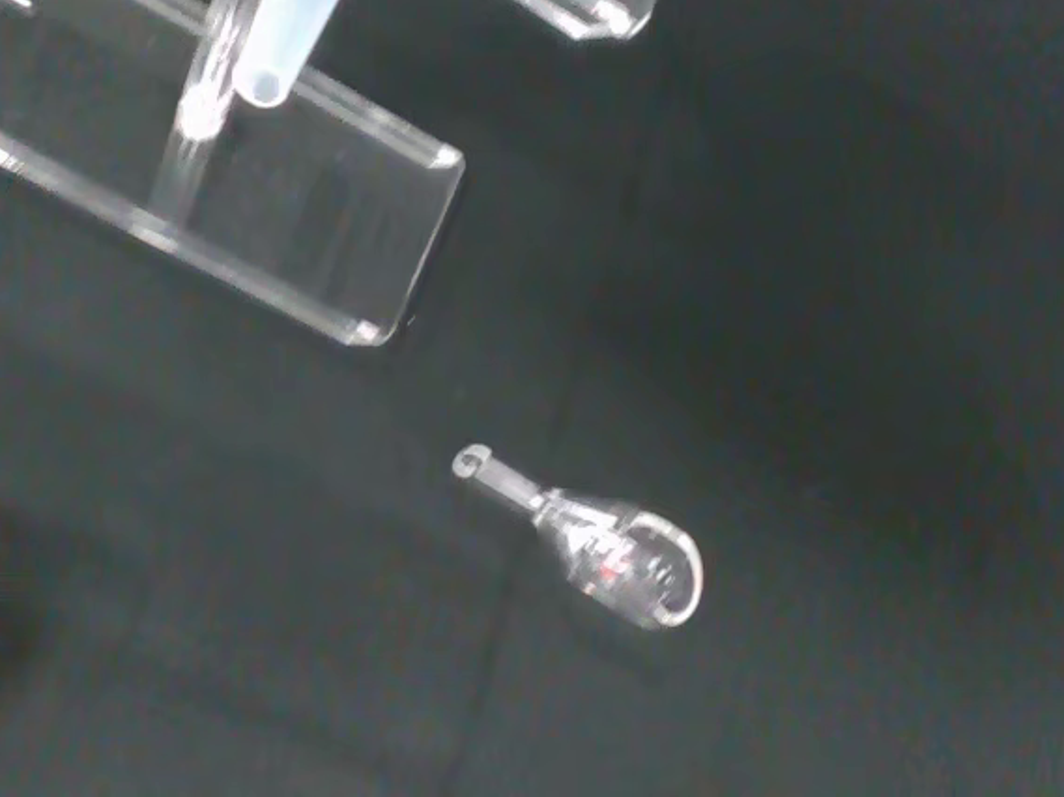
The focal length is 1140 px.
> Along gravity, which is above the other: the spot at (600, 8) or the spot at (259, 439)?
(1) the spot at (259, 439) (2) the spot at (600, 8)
(2) the spot at (600, 8)
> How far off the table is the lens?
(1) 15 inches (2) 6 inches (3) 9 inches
(1) 15 inches
